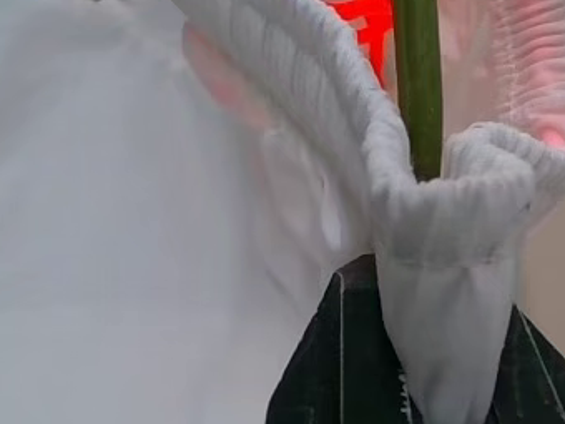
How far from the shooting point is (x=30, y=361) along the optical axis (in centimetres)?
20.7

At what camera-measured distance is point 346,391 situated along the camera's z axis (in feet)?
0.20

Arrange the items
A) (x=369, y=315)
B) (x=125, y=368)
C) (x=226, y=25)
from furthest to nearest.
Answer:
(x=125, y=368) → (x=226, y=25) → (x=369, y=315)

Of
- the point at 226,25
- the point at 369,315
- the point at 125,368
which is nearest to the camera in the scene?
the point at 369,315

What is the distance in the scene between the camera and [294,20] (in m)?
0.08

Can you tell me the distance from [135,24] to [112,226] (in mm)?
92

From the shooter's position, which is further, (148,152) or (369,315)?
(148,152)

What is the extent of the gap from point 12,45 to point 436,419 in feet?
0.82

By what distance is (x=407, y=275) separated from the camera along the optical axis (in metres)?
0.06

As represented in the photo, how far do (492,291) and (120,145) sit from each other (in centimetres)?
20.5

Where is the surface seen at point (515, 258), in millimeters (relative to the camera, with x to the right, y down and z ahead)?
(24, 5, 65)

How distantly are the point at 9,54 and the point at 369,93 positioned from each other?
0.750 ft

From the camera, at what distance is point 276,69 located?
93 mm

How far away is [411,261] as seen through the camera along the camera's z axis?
0.209 ft

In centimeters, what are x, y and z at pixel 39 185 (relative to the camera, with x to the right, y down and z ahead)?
(-8.4, -0.9, 24.0)

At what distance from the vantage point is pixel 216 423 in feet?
0.66

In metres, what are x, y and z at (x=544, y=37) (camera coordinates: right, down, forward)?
(0.042, -0.028, 0.102)

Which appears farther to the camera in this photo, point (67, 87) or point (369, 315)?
point (67, 87)

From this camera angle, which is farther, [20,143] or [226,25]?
[20,143]

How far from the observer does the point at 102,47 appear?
0.27 metres

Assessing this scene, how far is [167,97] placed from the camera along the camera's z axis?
0.852 feet

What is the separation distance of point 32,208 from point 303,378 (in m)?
0.19
